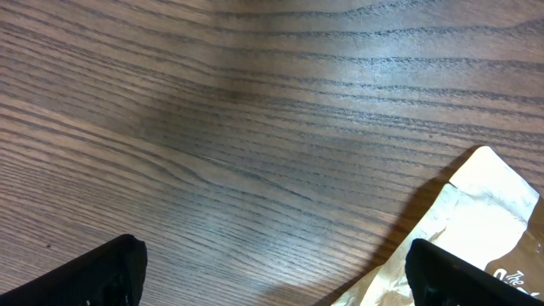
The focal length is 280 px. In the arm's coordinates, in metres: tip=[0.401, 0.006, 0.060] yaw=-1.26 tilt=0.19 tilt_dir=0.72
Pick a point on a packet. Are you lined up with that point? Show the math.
Packet: pixel (478, 223)
Going straight down, the gripper lands at: (280, 180)
Gap right in the image: about 0.115 m
Gap up in the image: about -0.021 m
Image right, in the arm's axes = (cos(yaw), sin(yaw)) = (cos(-1.26), sin(-1.26)) = (0.306, -0.952)
Image up, in the arm's axes = (-sin(yaw), cos(yaw)) = (0.952, 0.306)
Move = gap right * image right + gap up * image up = 0.115 * (0.306, -0.952) + (-0.021) * (0.952, 0.306) = (0.015, -0.116) m
New position = tip + move = (0.401, 0.006) + (0.015, -0.116) = (0.416, -0.110) m
Length of the move = sqrt(0.015^2 + (-0.116)^2) = 0.117 m
Lined up (within 0.02 m)? 0.117 >= 0.02, so no
